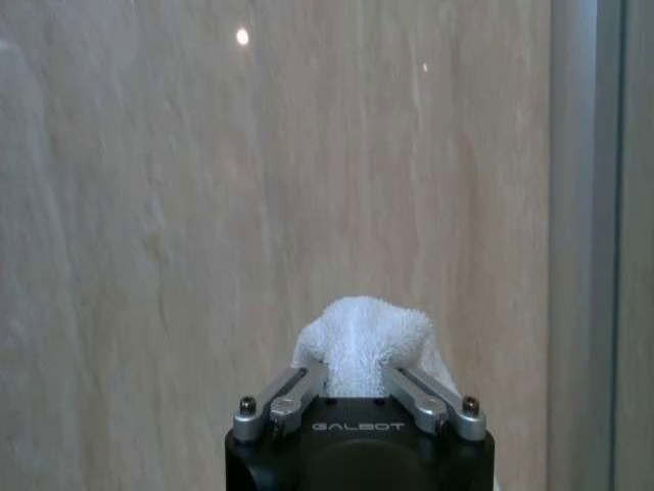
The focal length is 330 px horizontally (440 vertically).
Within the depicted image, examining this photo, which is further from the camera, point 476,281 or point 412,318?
point 476,281

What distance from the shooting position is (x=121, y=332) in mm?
261

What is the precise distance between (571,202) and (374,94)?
7.09 inches

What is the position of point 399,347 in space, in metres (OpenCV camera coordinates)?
(0.033, 0.035, 0.163)

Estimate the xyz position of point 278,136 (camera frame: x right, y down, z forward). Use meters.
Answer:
(-0.042, -0.069, 0.266)

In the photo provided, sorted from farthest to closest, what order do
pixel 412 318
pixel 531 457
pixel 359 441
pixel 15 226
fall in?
pixel 531 457 > pixel 15 226 > pixel 412 318 > pixel 359 441

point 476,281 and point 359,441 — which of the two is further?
point 476,281

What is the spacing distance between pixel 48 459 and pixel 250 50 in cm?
29.0

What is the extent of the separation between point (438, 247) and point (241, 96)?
0.188m

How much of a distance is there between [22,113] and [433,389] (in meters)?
0.313

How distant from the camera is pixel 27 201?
0.247 meters

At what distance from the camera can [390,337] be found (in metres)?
0.165

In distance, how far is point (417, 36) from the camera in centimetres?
27.4

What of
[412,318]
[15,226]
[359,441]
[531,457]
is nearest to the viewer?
[359,441]

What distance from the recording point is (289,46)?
0.262m

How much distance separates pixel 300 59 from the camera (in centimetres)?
26.4

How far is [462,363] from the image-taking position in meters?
0.298

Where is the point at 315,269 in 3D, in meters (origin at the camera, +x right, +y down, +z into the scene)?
(-0.013, 0.011, 0.276)

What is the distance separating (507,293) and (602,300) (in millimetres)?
68

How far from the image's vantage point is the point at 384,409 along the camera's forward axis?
13.5cm

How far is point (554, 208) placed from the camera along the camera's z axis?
0.293 m

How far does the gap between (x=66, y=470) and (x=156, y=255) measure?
14.8 cm

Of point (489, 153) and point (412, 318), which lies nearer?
point (412, 318)
